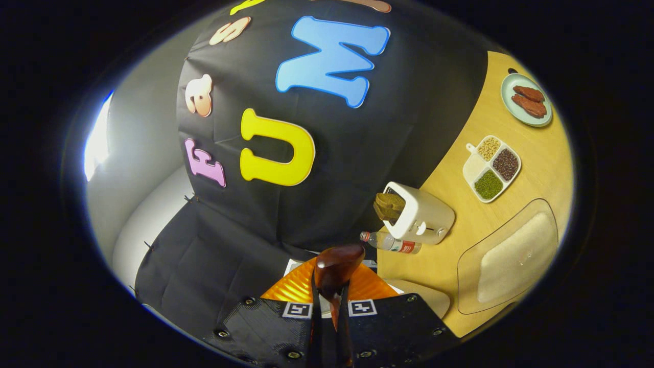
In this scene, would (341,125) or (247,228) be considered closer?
(341,125)

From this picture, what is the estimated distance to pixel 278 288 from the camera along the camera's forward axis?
0.272 feet

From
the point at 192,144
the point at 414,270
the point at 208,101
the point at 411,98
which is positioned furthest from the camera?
the point at 192,144

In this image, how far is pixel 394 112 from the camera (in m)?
0.416

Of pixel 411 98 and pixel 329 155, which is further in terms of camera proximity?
pixel 329 155

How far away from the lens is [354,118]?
45.9 centimetres

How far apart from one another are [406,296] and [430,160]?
55.1 centimetres

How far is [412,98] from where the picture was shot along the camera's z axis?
37.1cm

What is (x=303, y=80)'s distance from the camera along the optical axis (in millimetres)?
401

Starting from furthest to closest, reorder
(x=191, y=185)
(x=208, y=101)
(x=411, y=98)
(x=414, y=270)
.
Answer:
(x=191, y=185), (x=208, y=101), (x=414, y=270), (x=411, y=98)

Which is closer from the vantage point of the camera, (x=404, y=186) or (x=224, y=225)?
(x=404, y=186)

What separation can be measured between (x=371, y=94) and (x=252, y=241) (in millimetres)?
965

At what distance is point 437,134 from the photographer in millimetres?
418

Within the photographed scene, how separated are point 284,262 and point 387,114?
3.180ft

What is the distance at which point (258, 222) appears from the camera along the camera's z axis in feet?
2.552

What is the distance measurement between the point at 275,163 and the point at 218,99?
0.427 metres

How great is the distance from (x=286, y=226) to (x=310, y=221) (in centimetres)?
13.3

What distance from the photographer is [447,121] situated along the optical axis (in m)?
0.378

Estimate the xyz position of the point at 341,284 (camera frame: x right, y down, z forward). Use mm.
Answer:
(8, 71, 89)

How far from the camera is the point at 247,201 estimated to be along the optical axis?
738mm

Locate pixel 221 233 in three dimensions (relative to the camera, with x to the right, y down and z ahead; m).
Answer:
(-0.677, 0.336, 0.848)

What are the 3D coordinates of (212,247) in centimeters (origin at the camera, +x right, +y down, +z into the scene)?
(-85.0, 50.3, 91.0)

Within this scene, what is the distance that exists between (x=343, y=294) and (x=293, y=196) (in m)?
0.632
